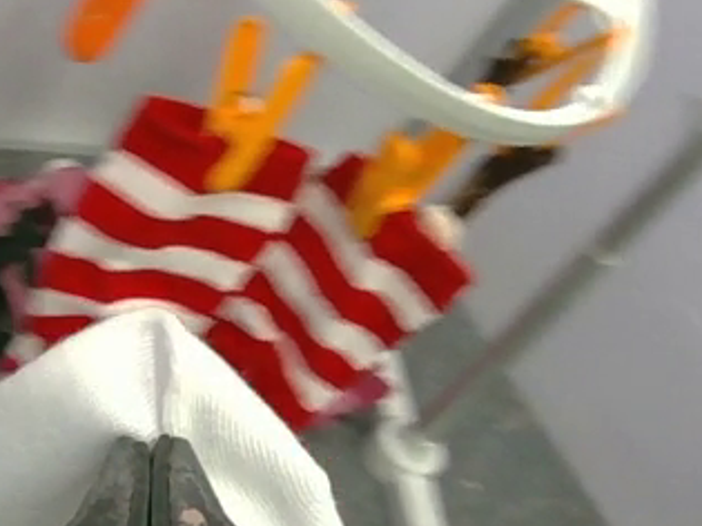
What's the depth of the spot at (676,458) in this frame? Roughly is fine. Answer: 36 inches.
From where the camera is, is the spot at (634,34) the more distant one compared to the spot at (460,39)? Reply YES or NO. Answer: NO.
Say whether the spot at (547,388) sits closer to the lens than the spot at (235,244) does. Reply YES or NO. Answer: NO.
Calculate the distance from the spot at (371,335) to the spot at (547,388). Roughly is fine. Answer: 24 inches.
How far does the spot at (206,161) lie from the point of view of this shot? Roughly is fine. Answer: 13 inches.
